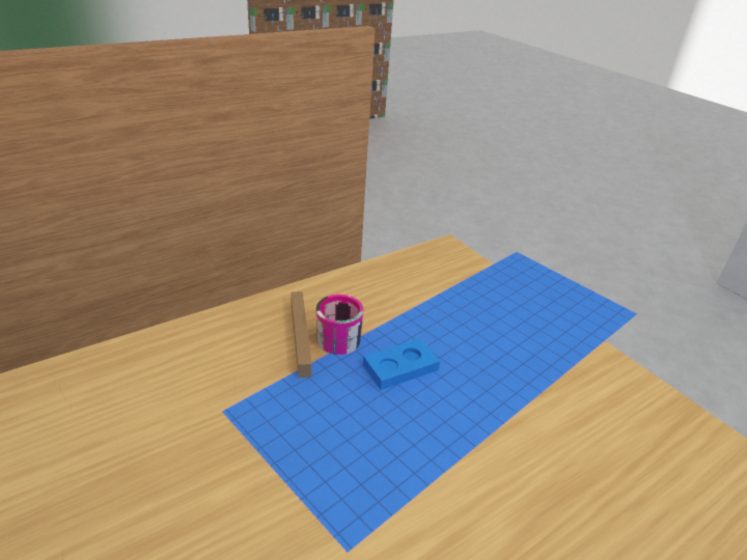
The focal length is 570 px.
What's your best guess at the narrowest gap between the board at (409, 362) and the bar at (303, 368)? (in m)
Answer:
0.064 meters
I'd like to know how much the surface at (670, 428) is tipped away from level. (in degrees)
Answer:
0°
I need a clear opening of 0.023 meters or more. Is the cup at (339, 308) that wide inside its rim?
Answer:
Yes
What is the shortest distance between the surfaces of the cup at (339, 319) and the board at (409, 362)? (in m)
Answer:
0.026 meters
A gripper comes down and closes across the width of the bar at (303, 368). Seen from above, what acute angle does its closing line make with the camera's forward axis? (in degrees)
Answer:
80°
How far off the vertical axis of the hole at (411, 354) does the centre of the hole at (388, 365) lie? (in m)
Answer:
0.036 meters
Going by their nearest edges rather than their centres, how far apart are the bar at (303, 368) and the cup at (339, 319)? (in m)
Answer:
0.012 meters
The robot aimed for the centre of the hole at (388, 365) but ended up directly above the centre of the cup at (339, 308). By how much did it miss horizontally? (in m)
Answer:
0.086 meters
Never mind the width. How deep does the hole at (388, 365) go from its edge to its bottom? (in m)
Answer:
0.004 meters
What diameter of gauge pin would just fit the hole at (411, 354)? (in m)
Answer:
0.023 meters
